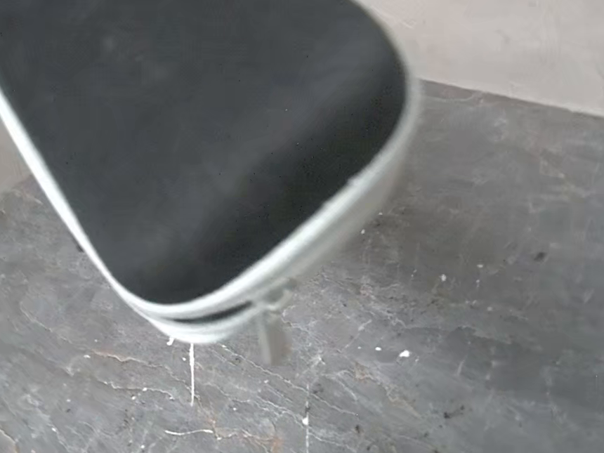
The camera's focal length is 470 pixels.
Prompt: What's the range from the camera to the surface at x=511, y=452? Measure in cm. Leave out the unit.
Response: 27.3

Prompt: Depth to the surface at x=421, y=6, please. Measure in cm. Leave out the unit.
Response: 55.4

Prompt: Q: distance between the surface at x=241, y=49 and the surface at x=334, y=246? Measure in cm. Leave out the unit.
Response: 4.2

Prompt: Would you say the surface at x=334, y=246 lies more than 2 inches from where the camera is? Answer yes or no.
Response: yes

